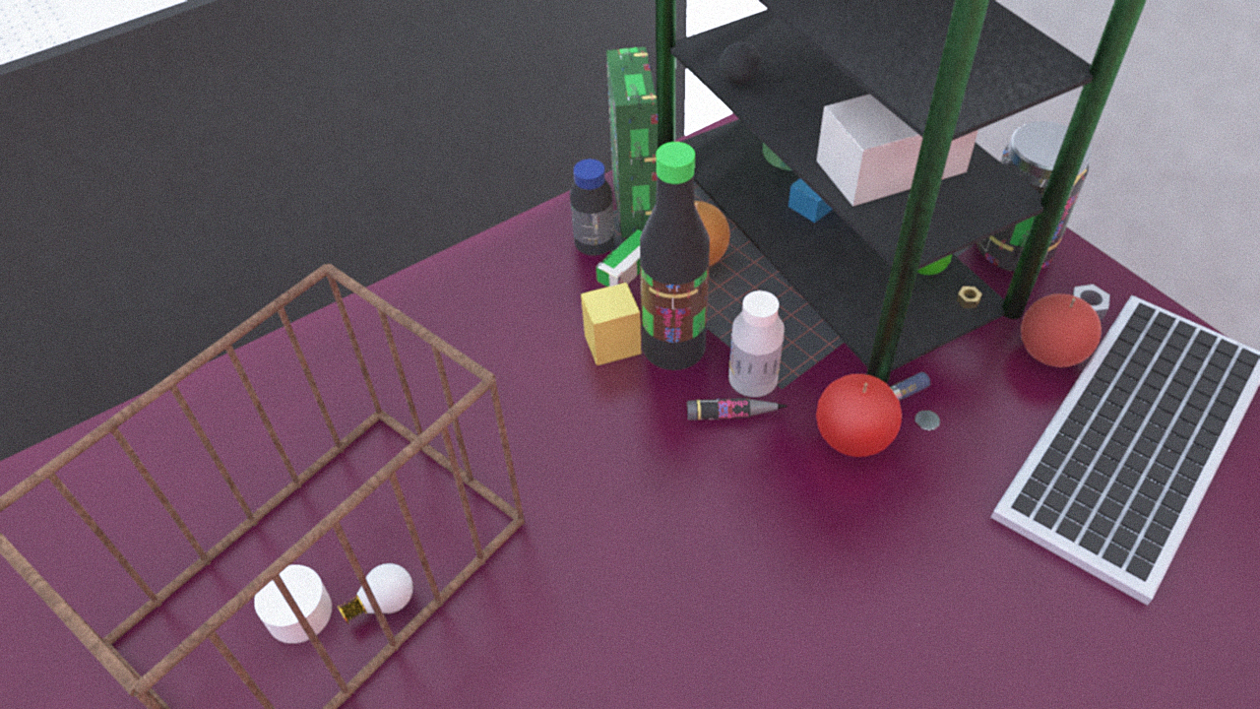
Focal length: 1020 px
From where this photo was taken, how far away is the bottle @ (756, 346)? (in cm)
roughly 88.3 centimeters
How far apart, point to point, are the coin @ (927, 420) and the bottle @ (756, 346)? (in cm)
roughly 17.2 centimeters
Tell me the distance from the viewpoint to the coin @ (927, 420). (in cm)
roughly 91.1 centimeters
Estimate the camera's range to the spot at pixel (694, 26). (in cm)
roughly 273.1 centimeters
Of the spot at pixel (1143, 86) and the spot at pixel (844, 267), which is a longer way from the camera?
the spot at pixel (1143, 86)
